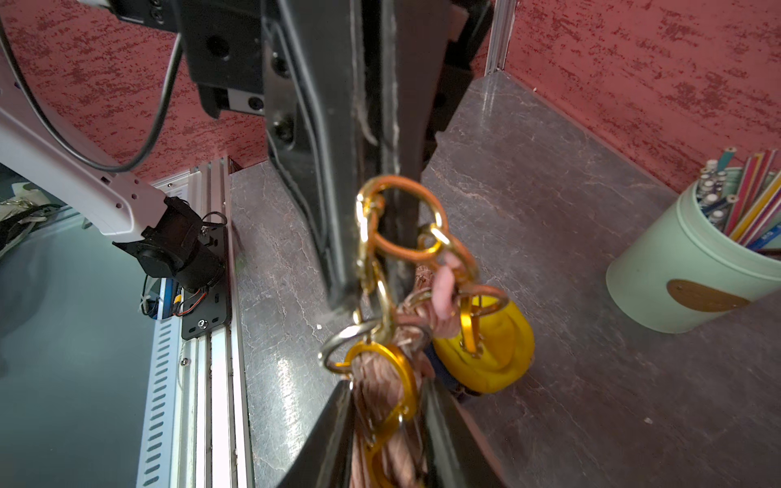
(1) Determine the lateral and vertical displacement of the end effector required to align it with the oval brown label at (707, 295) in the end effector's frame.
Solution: Right: 31.4 centimeters, then down: 7.9 centimeters.
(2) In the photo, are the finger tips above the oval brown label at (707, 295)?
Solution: No.
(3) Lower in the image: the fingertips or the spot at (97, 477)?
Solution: The spot at (97, 477).
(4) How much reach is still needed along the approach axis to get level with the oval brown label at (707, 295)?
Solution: Approx. 15.7 centimeters.
